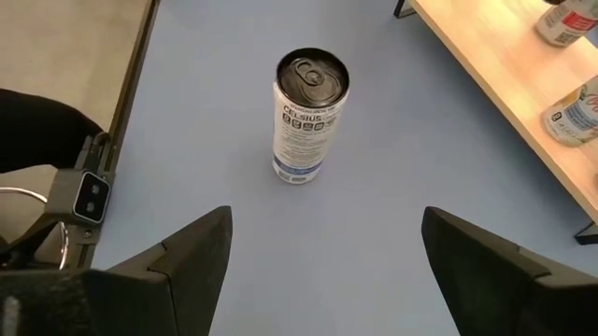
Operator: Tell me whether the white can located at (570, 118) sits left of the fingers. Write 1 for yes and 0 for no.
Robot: 0
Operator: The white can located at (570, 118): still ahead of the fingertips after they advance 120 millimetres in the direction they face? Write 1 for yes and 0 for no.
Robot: 1
